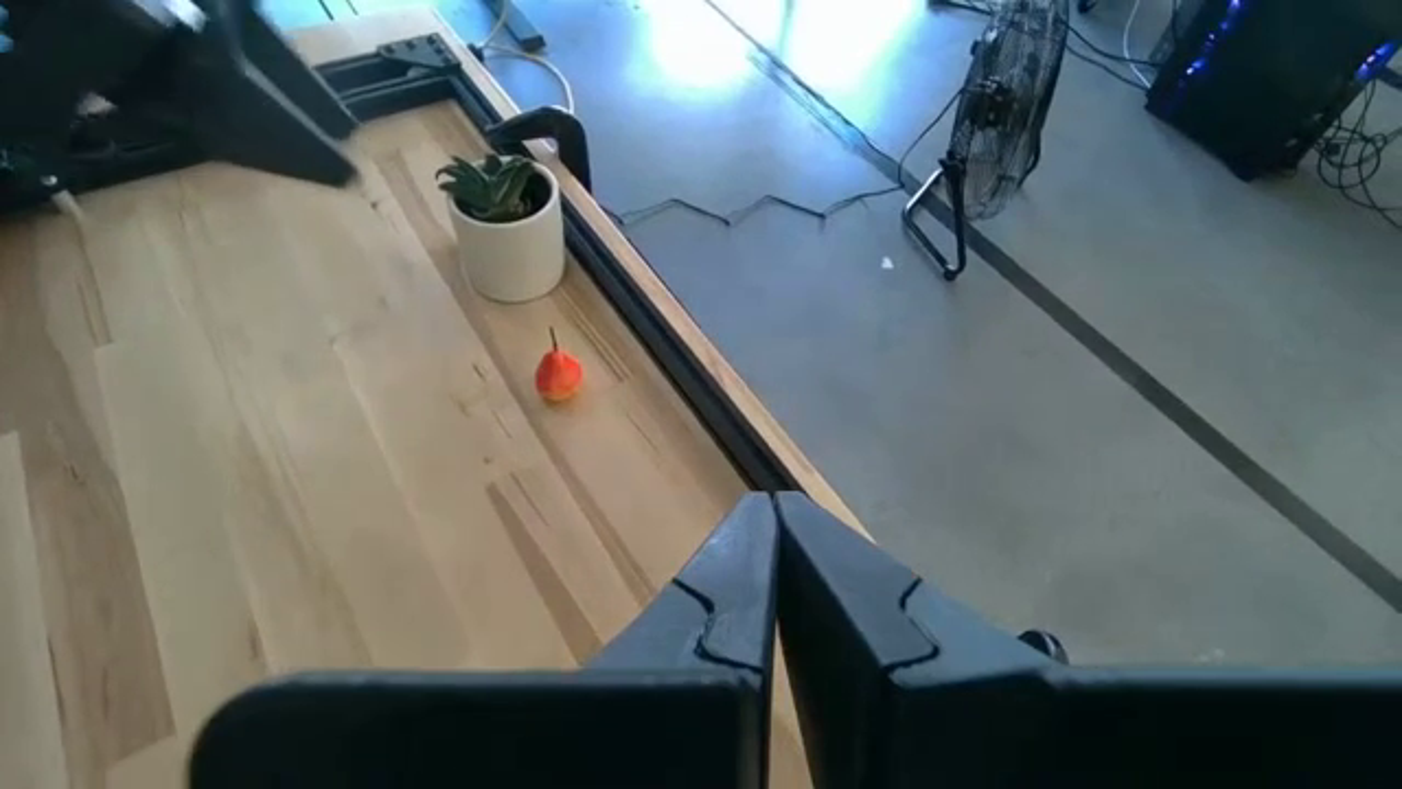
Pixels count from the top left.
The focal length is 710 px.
**Compute the position of the potted plant relative to the camera in m. Axis convention: x right, y down, z forward.**
[-0.143, -0.141, 0.481]

